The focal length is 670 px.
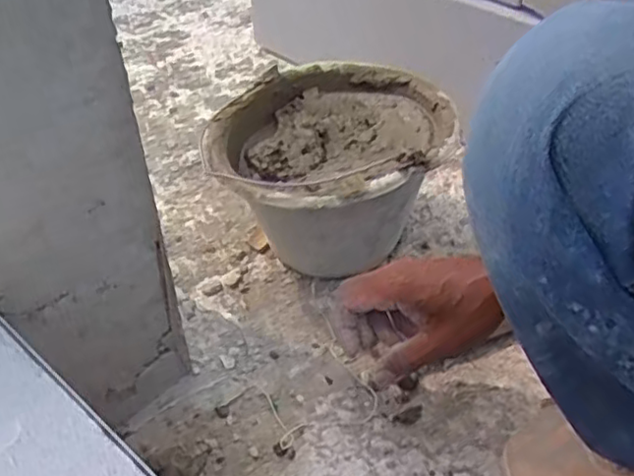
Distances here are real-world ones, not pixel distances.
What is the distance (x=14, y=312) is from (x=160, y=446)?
0.20m

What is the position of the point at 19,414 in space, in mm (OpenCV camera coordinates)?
(-152, 90, 341)

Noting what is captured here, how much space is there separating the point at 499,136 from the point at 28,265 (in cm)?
32.4

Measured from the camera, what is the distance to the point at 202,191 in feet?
2.93

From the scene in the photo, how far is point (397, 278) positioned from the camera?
528mm

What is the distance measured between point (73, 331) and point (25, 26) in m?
0.23

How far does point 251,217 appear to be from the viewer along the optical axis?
2.753ft

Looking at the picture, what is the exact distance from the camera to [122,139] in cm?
46.2

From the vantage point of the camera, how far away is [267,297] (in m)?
0.74

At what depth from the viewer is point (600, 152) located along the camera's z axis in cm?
27.9

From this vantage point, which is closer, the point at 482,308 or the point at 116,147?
the point at 116,147

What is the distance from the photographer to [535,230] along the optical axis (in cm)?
31.4

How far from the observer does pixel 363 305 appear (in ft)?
1.75

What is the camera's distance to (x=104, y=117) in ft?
1.46

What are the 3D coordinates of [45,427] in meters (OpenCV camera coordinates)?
(-0.136, 0.095, 0.335)

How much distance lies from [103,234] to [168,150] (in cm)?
48.9

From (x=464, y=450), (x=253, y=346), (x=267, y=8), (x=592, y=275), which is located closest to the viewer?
(x=592, y=275)

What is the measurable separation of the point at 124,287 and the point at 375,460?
0.26 meters

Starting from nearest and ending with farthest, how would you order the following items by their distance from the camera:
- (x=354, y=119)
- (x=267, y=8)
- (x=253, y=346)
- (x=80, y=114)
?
(x=80, y=114)
(x=253, y=346)
(x=354, y=119)
(x=267, y=8)

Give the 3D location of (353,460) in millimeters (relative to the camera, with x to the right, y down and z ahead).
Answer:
(32, 196, 588)

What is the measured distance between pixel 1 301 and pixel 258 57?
2.668 feet

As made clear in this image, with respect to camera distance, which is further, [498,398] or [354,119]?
[354,119]
